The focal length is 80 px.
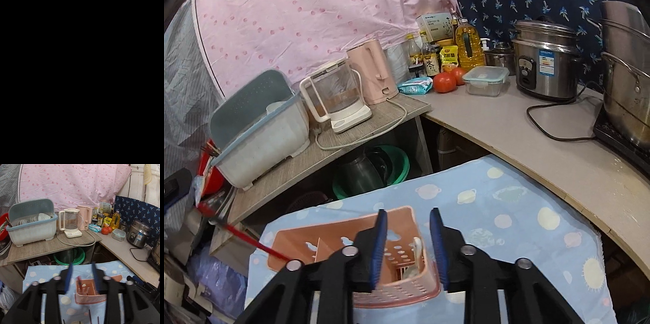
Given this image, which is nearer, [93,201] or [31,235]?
[31,235]

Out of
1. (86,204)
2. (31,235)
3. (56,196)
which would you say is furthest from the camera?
(86,204)

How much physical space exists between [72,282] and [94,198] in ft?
3.196

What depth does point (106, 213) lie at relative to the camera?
1008 millimetres

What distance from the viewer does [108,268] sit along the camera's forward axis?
47.1cm

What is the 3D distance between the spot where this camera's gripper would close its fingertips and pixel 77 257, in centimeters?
72.5

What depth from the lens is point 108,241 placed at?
2.295 ft

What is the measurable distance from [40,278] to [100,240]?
1.849ft

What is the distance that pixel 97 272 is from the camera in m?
0.094

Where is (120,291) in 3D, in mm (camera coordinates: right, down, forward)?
(44, 52, 62)

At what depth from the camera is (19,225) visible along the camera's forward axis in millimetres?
359

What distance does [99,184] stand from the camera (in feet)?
2.463

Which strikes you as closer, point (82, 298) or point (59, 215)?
point (82, 298)

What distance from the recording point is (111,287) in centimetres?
6.3

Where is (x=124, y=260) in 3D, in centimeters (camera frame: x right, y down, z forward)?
(32.8, 12.7, 48.7)

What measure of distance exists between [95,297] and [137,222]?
0.754 meters

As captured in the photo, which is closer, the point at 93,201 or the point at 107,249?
the point at 107,249

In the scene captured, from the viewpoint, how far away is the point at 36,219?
21.27 inches

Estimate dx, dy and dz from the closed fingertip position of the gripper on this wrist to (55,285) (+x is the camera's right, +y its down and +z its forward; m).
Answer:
(-0.028, 0.008, -0.064)

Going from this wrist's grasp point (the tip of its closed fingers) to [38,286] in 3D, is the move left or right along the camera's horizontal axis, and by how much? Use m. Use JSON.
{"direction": "left", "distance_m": 0.047}

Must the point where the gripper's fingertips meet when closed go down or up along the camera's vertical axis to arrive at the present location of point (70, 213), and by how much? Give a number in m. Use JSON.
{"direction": "up", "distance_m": 0.275}

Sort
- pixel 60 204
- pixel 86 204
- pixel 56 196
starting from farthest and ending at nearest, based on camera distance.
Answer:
pixel 86 204 → pixel 60 204 → pixel 56 196

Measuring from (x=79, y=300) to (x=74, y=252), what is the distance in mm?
580

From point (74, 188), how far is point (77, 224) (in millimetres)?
414

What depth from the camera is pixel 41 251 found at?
1.508ft

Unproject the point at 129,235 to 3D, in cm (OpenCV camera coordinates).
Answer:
(52.8, -9.2, 68.5)

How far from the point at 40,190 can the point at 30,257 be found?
57.7cm
